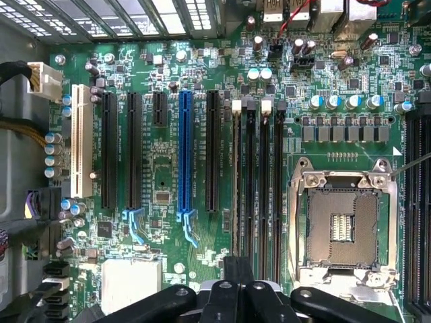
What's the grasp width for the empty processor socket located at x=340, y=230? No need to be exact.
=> roughly 5 cm
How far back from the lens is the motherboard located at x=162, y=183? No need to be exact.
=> roughly 21 cm
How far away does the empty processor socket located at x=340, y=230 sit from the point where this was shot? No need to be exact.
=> roughly 19 cm
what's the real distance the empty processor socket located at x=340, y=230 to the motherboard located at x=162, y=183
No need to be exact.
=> roughly 14 cm
